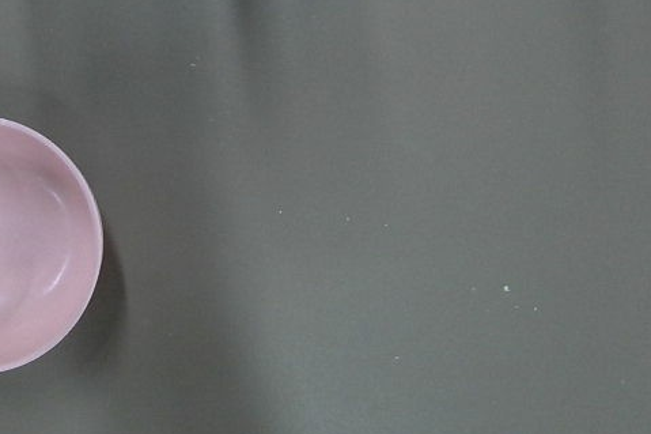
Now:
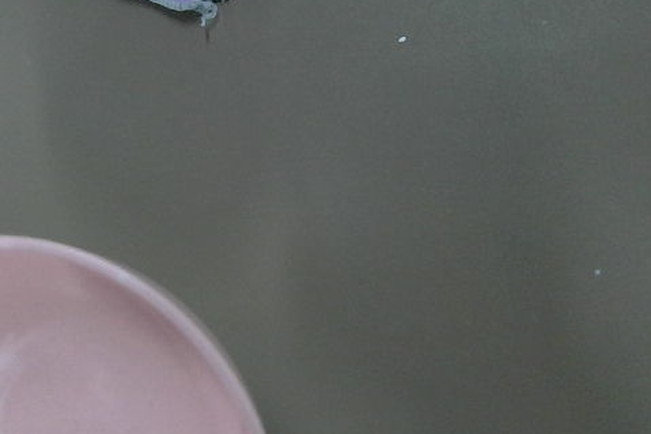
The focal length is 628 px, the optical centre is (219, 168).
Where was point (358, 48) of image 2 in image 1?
out of view
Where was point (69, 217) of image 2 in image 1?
out of view
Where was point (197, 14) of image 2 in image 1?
out of view
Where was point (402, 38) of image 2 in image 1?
out of view
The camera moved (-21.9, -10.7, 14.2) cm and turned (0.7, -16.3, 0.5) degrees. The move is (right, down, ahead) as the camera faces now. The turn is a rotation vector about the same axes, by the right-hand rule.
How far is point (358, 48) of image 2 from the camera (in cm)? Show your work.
In image 1: out of view, so can't triangulate
Depth by eye ~ 31.5 cm
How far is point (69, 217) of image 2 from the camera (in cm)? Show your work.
In image 1: out of view, so can't triangulate
Depth by eye ~ 37.4 cm
